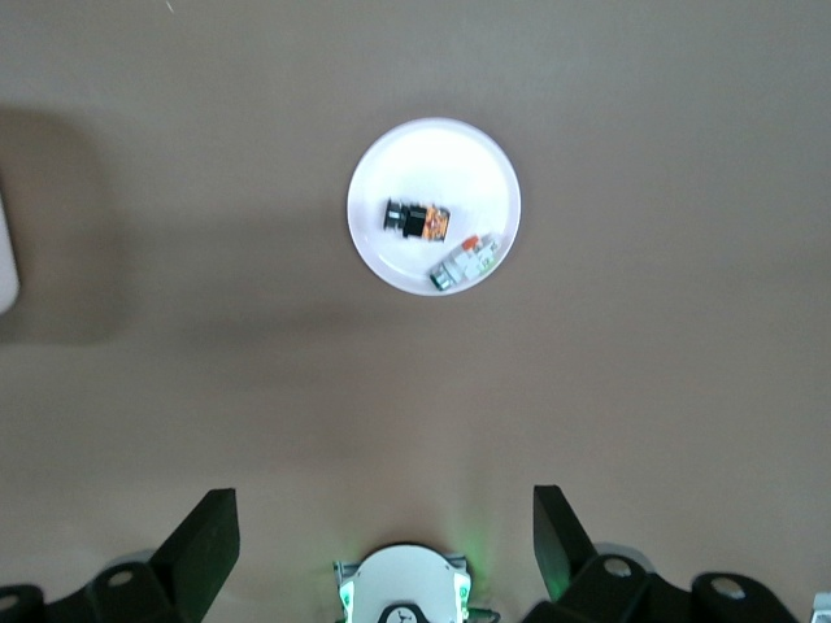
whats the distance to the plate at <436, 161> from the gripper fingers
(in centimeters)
~42.8cm.
